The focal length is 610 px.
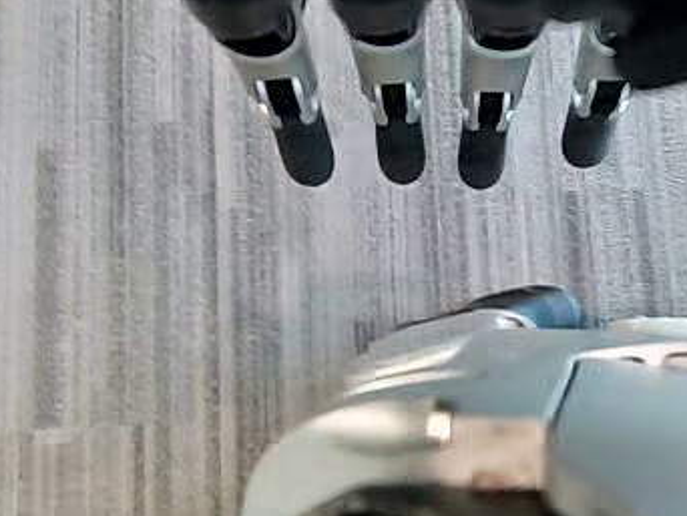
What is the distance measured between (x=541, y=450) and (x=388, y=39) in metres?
0.10

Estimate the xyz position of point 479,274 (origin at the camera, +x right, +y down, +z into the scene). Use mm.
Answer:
(140, 17, 613)

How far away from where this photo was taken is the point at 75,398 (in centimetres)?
65.7

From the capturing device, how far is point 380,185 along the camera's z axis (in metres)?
0.64

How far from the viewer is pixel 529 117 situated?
2.053ft

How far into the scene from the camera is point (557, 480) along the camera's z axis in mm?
124

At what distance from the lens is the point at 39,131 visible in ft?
2.28

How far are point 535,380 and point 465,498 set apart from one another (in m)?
0.06

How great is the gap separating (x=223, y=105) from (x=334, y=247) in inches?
7.73

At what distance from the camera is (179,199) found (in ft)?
2.18

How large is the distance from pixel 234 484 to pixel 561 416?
0.54 m

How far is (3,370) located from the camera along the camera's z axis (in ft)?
2.20

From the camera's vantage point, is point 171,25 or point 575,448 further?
point 171,25

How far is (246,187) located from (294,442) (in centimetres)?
50.7

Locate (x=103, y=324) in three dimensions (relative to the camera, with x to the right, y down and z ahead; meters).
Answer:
(-0.240, 0.066, 0.661)

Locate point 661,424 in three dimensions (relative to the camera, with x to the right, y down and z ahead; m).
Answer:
(0.075, 0.039, 0.136)

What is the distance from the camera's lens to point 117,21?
27.49 inches

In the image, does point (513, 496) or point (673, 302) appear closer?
point (513, 496)

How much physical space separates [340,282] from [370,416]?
18.68 inches

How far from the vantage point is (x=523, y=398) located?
0.16 m

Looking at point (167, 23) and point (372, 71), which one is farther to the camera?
point (167, 23)
